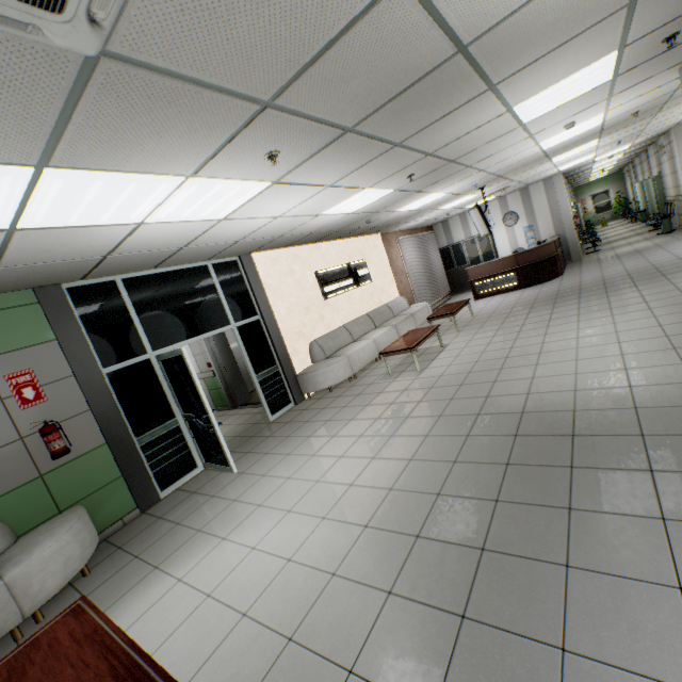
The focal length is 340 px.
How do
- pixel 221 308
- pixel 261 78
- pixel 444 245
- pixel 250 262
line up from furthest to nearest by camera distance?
pixel 444 245
pixel 250 262
pixel 221 308
pixel 261 78

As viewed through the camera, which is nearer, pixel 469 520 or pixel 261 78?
pixel 261 78

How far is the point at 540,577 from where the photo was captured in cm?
206

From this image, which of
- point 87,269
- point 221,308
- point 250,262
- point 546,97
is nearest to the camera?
point 546,97

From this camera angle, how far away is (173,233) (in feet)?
13.4

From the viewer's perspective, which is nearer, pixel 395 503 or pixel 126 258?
pixel 395 503

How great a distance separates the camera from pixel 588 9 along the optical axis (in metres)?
2.41

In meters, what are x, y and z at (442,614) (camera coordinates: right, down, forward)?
(0.61, 1.64, 2.04)

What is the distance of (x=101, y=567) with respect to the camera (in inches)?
149

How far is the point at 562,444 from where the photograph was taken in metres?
3.15

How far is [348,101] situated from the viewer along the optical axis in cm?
252

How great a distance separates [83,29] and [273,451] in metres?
4.95

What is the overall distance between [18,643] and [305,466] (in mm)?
3002

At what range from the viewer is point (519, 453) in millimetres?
3242

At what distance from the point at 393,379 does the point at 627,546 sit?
470 cm

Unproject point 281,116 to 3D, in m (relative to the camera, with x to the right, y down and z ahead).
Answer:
(-0.42, -1.58, 2.41)

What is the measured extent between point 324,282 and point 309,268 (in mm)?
548

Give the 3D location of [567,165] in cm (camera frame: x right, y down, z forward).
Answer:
(726, -562, 1094)

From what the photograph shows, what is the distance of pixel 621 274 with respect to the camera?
866 centimetres

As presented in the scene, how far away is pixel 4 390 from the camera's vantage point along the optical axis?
3.94 meters

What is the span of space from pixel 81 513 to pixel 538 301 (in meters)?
10.1

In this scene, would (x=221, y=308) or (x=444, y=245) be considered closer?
(x=221, y=308)

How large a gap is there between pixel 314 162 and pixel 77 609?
414 cm
